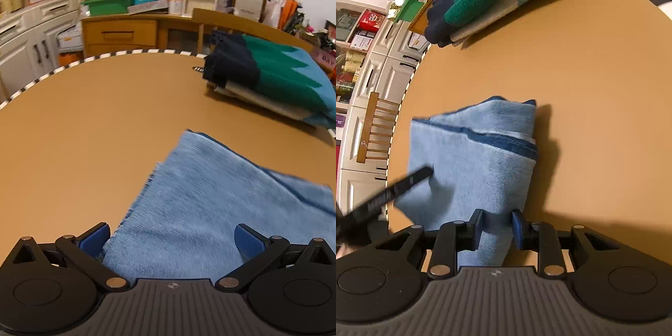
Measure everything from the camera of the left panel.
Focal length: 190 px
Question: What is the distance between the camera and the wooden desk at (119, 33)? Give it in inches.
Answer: It's 28.7 in away.

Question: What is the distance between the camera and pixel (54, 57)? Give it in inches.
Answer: It's 34.2 in away.

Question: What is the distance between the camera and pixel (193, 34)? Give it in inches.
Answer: It's 27.3 in away.

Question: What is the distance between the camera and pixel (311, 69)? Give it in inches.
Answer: It's 10.5 in away.

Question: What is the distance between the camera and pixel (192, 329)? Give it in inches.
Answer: It's 1.5 in away.

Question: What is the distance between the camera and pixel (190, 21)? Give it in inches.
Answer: It's 24.4 in away.

